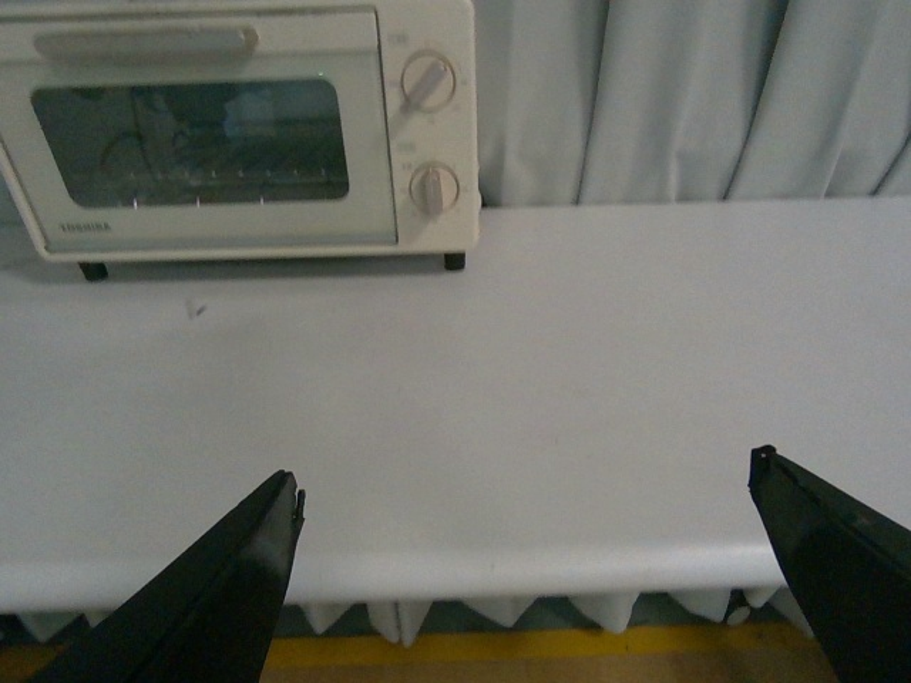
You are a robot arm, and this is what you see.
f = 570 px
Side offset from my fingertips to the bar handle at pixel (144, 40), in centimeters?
Probably 23.1 centimeters left.
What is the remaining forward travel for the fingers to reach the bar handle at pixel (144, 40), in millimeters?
Approximately 379 millimeters.
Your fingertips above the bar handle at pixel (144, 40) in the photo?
No.
